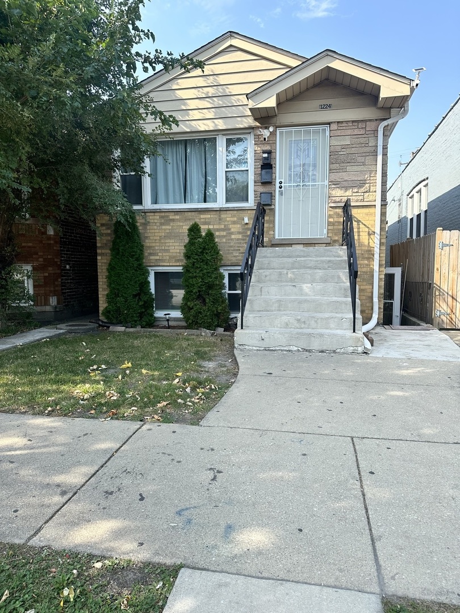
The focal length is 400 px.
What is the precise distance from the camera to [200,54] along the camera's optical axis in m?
8.18

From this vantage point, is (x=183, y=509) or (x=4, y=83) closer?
(x=183, y=509)

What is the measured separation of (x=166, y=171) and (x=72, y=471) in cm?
731

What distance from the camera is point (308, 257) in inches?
295

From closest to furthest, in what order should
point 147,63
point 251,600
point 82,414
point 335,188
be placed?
point 251,600, point 82,414, point 147,63, point 335,188

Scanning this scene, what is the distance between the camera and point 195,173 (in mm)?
8633

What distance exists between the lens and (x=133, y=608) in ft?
5.46

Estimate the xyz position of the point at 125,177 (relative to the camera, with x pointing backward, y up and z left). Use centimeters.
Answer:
(-884, 287, 234)

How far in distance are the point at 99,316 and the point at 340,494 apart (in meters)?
7.90

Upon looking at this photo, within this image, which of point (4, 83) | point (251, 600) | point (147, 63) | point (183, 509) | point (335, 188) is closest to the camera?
point (251, 600)

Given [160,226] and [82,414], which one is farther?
[160,226]

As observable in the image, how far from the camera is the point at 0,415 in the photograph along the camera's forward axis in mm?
3721

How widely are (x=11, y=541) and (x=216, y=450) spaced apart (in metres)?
1.40

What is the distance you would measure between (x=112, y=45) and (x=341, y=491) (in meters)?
6.30

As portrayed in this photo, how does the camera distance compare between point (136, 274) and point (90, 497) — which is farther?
point (136, 274)

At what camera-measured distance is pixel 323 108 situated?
7.70 meters

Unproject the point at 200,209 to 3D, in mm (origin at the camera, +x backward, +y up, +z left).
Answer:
(-8406, 2066, 620)

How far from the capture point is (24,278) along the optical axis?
853 cm

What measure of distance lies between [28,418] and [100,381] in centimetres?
110

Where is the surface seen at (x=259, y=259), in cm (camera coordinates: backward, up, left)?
(-747, 88, -55)

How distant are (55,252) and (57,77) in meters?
5.21

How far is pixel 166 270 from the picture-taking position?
28.7 feet

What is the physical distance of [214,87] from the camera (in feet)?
26.9
